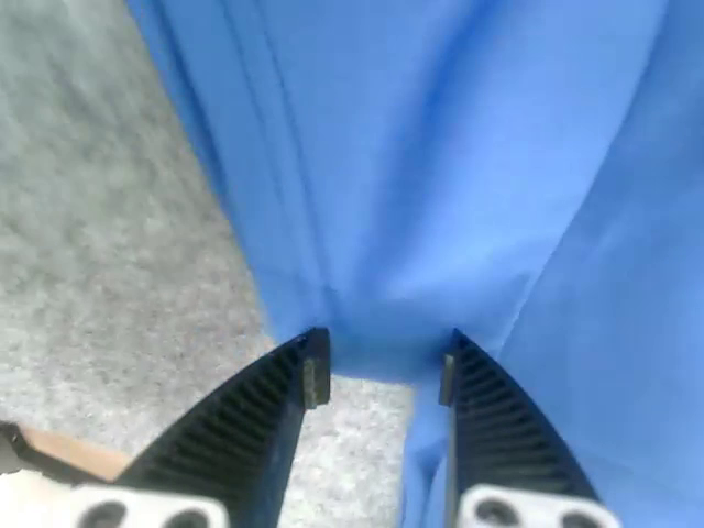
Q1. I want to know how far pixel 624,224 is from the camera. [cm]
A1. Around 12.3 cm

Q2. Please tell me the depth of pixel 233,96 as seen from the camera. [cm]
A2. Around 11.3 cm

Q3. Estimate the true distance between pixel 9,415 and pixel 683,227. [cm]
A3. Around 23.4 cm

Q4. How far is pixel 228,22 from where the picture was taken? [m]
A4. Around 0.104 m

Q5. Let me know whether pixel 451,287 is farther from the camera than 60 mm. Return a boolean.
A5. True

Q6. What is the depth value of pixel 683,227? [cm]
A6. Around 11.8 cm

